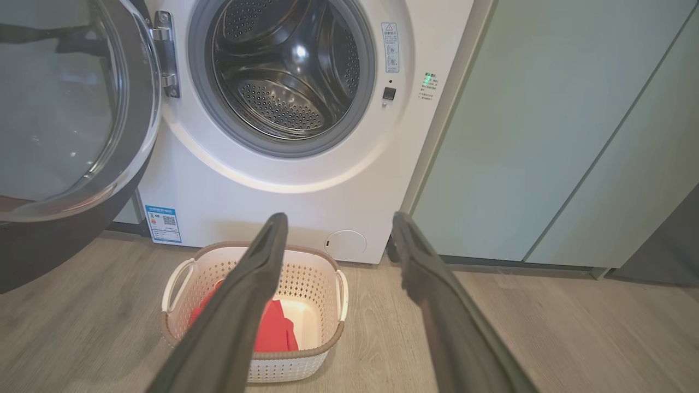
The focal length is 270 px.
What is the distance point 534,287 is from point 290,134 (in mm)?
889

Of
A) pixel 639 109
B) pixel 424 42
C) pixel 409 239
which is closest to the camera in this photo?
pixel 409 239

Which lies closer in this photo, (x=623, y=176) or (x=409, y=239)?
(x=409, y=239)

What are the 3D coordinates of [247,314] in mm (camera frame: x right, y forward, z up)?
(-27, 71, -33)

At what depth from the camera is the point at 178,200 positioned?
607mm

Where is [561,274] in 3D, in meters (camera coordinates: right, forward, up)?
(0.746, 0.920, -0.302)

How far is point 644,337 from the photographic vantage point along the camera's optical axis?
0.74 m

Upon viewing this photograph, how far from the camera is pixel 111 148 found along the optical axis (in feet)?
1.21

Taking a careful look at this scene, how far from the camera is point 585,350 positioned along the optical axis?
2.214 ft

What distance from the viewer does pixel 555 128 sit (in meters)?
0.58

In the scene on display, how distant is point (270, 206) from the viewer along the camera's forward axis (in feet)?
2.06

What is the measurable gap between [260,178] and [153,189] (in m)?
0.23

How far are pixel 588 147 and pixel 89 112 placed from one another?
956mm

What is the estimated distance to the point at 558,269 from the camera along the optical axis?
0.93 meters

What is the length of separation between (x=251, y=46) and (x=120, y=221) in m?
0.53

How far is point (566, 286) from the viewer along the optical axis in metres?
0.88

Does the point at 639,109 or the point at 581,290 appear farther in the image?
the point at 581,290

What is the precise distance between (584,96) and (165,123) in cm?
84.6

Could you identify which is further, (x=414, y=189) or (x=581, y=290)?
(x=581, y=290)

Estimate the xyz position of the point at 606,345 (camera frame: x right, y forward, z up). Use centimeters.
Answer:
(71.1, 69.8, -43.1)

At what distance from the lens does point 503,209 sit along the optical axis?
693 millimetres

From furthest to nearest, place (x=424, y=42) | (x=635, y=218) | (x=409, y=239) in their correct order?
(x=635, y=218), (x=424, y=42), (x=409, y=239)

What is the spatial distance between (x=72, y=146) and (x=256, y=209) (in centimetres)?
34.3
